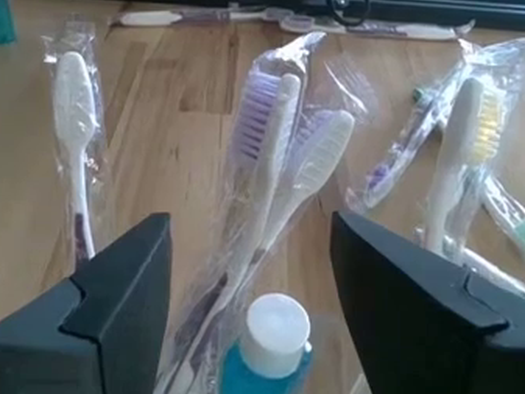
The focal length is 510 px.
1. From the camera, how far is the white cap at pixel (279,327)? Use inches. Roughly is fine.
7 inches
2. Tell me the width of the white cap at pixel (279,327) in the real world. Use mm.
22 millimetres
